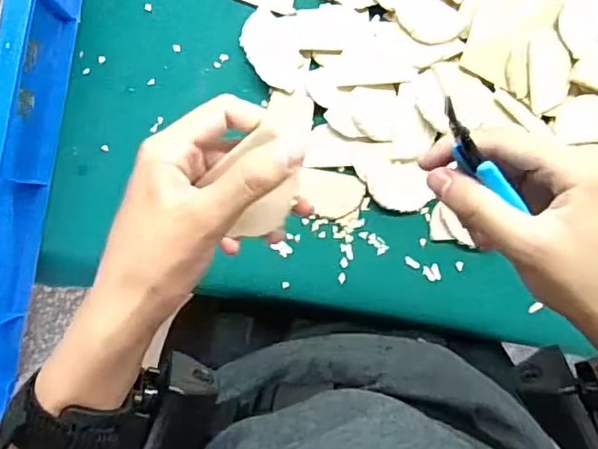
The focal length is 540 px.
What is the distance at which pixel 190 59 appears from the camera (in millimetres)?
504

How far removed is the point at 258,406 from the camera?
13.93 inches

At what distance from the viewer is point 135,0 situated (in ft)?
1.643

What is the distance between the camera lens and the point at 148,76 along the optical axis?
503 mm

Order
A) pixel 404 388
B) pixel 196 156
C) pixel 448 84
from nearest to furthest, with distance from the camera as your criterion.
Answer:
pixel 196 156 → pixel 404 388 → pixel 448 84

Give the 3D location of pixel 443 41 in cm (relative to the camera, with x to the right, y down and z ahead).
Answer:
(13.4, -17.1, 48.5)

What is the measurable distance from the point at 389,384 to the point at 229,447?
0.111 meters

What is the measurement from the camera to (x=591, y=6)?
48.4 cm

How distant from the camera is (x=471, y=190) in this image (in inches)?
9.86

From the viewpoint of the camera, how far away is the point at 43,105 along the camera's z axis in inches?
18.41

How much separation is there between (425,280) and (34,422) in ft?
1.158

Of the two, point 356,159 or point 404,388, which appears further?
point 356,159

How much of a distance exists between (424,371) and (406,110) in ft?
0.741

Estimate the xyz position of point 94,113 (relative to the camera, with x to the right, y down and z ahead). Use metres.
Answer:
(-0.200, -0.109, 0.501)

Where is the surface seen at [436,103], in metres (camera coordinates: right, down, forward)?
(0.123, -0.111, 0.479)

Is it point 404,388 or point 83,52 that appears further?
point 83,52

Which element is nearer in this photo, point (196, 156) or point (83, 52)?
point (196, 156)

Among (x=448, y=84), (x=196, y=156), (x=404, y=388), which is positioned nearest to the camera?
(x=196, y=156)

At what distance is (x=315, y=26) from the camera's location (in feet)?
1.628

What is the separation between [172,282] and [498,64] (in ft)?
1.261

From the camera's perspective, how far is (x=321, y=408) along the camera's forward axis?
308 millimetres

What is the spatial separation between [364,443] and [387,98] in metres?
0.311

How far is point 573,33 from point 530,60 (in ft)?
0.150
